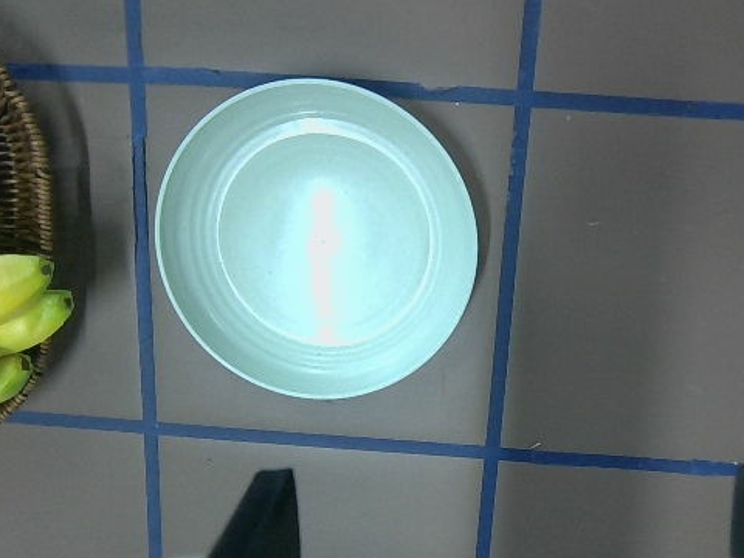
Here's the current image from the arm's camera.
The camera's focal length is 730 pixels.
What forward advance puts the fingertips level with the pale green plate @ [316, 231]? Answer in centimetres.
30.7 cm
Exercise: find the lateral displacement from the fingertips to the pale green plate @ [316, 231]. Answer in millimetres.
left 110 mm
